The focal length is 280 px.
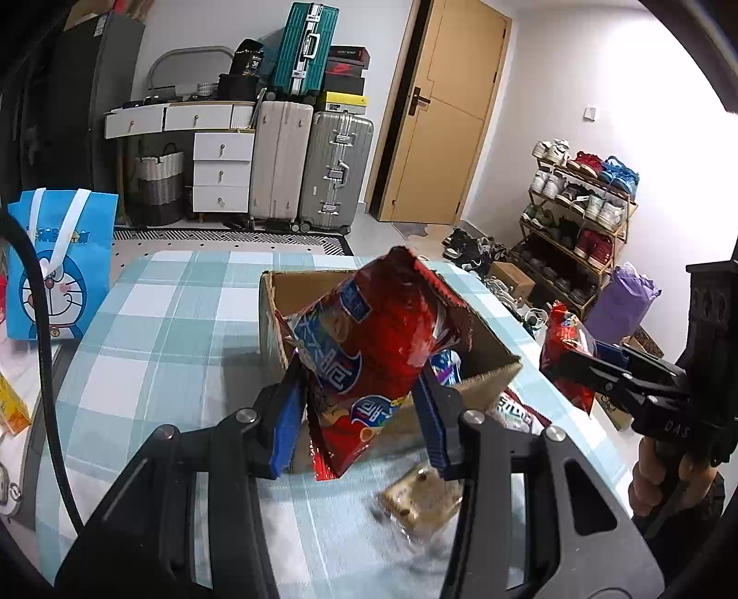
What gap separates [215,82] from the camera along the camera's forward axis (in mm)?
1743

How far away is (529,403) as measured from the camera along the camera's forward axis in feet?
1.34

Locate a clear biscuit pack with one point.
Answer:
(422, 499)

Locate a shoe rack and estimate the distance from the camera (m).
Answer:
(581,207), 1.451 m

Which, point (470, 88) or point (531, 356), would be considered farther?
point (470, 88)

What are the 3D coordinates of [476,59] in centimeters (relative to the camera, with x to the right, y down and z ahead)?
(122.4, -241.3, 205.2)

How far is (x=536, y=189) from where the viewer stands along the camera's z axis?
178.5 centimetres

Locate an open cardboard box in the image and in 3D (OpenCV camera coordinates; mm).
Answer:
[272,303], at (-92, 16, 288)

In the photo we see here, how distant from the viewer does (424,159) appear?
262.6cm

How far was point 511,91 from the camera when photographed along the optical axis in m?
2.23

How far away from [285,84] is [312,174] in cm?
77.3

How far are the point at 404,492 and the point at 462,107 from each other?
3.16 meters

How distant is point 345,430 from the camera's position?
0.10m

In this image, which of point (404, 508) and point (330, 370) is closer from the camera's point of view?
point (330, 370)

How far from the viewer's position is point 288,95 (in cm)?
175.7

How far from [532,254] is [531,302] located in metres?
0.42

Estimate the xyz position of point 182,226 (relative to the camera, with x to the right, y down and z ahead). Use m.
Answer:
(-1.471, -0.518, 1.986)

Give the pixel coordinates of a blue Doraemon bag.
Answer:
[60,262]

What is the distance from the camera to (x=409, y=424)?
9.76 inches

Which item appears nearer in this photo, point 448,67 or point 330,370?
point 330,370

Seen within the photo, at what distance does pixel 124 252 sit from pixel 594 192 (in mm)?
3421
